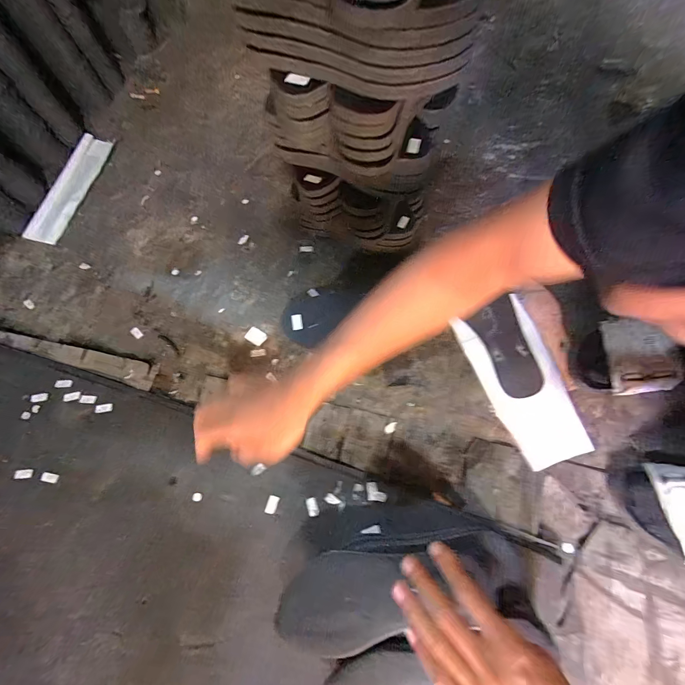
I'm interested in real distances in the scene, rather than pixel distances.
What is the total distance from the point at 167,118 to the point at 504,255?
36.19 inches

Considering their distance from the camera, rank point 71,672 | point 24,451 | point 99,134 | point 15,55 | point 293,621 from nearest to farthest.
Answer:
1. point 293,621
2. point 71,672
3. point 24,451
4. point 15,55
5. point 99,134

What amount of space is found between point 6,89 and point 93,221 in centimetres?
27.4

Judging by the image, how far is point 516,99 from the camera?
78.5cm

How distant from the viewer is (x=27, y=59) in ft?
2.16

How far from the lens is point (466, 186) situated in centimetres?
62.2

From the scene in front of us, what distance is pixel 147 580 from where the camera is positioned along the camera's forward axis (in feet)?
1.39

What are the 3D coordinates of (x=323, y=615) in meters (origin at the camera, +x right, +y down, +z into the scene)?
(-0.022, 0.308, 0.345)

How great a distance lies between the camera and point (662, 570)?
1.254ft

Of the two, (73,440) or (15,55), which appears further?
(15,55)

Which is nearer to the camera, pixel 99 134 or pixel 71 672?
pixel 71 672

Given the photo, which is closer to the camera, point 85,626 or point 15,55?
point 85,626

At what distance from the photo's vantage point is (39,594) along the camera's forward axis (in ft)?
1.38

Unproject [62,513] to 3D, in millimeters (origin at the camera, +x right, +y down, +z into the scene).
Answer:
(-413, 252, 456)

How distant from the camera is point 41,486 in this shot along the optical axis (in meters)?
0.47

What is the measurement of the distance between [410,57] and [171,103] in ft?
2.55

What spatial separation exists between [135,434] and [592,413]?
721mm

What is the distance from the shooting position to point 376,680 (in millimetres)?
320

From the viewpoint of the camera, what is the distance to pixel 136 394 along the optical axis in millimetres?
524

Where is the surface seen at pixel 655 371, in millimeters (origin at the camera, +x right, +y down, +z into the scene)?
(449, 42, 437)

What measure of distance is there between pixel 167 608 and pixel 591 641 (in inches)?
21.29

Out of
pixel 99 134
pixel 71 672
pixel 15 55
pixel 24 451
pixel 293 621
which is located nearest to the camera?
pixel 293 621

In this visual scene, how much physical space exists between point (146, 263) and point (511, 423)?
72.6cm
